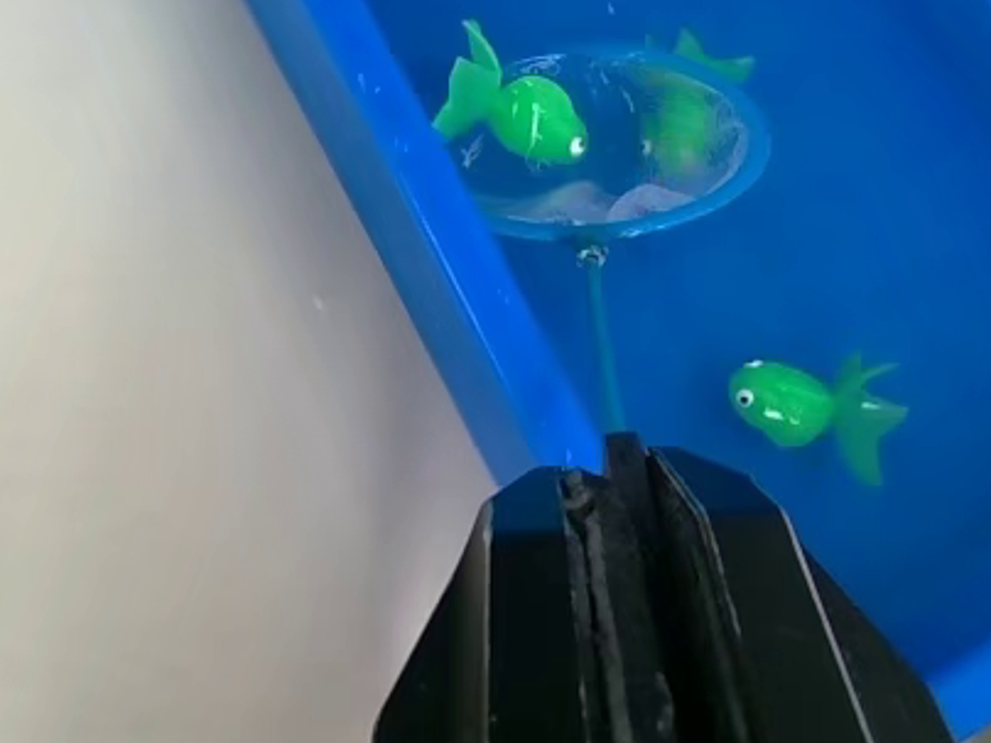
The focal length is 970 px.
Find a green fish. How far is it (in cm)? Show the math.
Position in the image: (523, 111)
Edges: (450, 76), (580, 120)
Apparent size = sqrt((580 - 450)^2 + (120 - 76)^2) = 137 px
Physical size: about 3.1 cm
Depth = focal length * physical size / apparent size = 970 * 3.1 / 137 = 21.9 cm
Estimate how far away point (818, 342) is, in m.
0.216
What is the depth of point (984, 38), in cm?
25.2
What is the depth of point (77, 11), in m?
0.234
